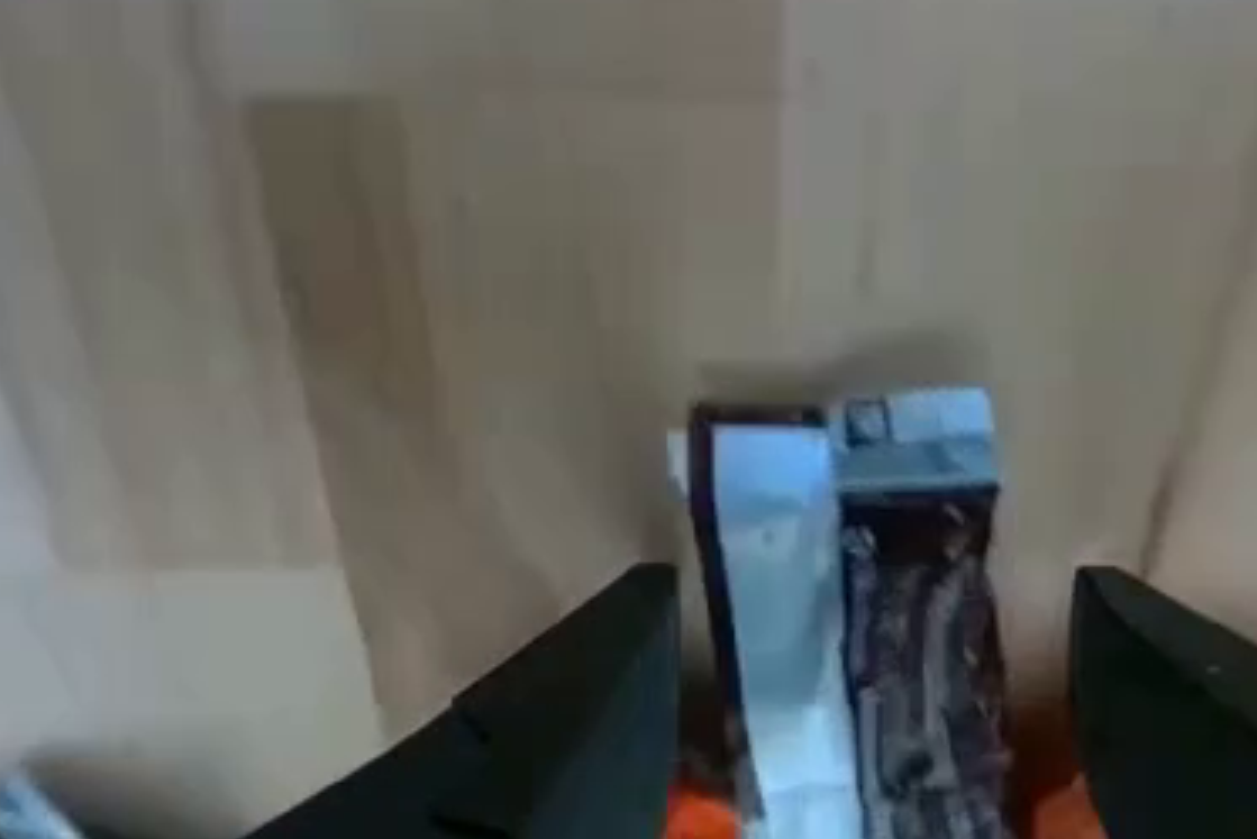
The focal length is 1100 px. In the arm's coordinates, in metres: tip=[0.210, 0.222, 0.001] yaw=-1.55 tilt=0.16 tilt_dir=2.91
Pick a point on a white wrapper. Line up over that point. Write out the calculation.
White wrapper: pixel (837, 685)
Spot straight below the gripper: (901, 627)
Offset right in the image ≈ -0.007 m
Offset up in the image ≈ -0.001 m
Image right, in the arm's axes = (cos(yaw), sin(yaw)) = (cos(-1.55), sin(-1.55)) = (0.021, -1.000)
Image up, in the arm's axes = (-sin(yaw), cos(yaw)) = (1.000, 0.021)
Move = offset right * image right + offset up * image up = -0.007 * (0.021, -1.000) + (-0.001) * (1.000, 0.021) = (-0.001, 0.007) m
Goal = tip + move = (0.210, 0.222) + (-0.001, 0.007) = (0.209, 0.229) m
Distance to move = sqrt((-0.001)^2 + 0.007^2) = 0.007 m
Lined up before moving (within 0.02 m)? 0.007 < 0.02, so yes
